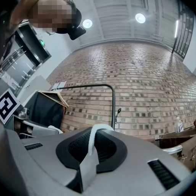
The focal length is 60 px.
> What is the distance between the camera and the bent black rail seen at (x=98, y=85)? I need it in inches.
22.7 inches
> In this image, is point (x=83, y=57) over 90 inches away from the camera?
no
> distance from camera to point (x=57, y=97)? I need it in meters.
0.693 meters
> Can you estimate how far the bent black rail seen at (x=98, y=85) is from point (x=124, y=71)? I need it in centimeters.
63.9 centimeters
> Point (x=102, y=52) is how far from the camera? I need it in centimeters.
157.7 centimeters
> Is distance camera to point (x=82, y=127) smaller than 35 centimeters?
no
